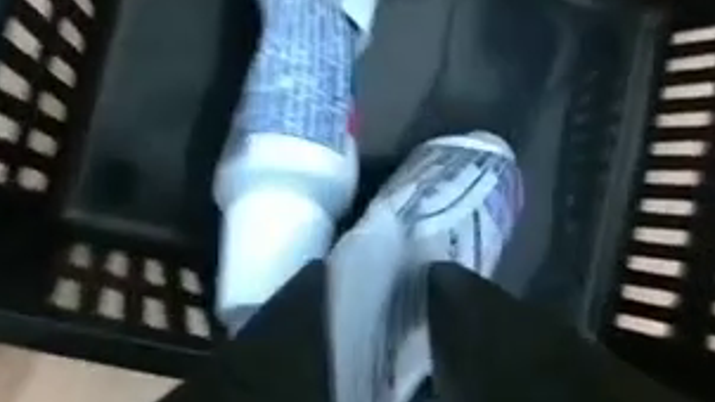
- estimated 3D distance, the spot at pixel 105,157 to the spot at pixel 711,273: 5 inches.
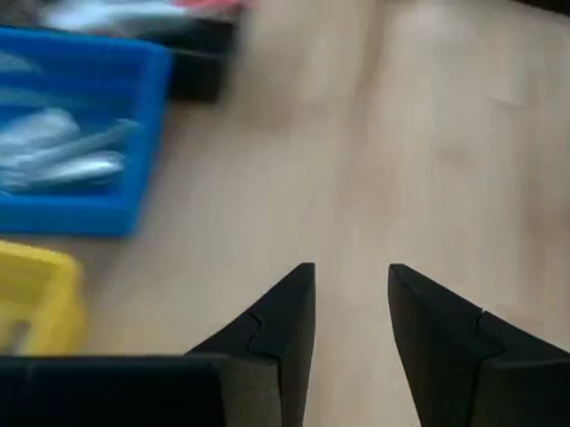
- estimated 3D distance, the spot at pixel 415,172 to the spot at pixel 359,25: 7 inches.
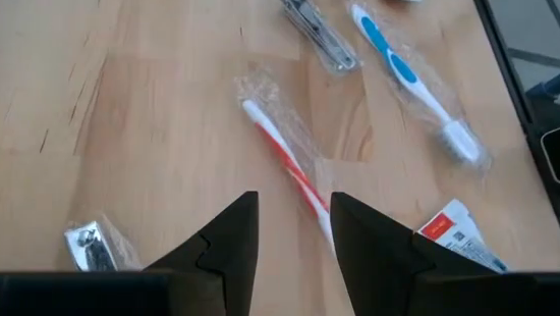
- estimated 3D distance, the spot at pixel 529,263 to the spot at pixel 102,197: 11 inches.
